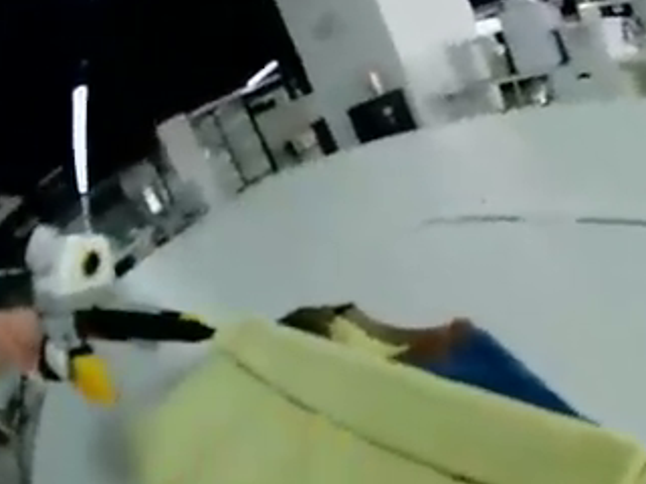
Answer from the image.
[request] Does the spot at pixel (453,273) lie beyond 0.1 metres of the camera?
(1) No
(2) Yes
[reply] 2
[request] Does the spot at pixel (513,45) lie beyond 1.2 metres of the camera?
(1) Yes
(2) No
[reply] 1
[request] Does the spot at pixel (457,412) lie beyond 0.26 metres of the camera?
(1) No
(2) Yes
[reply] 1
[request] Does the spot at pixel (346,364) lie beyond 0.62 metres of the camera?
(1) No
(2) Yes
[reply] 1
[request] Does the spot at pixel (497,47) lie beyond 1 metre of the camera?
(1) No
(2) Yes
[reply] 2
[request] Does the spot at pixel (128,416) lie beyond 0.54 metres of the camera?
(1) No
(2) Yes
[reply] 1
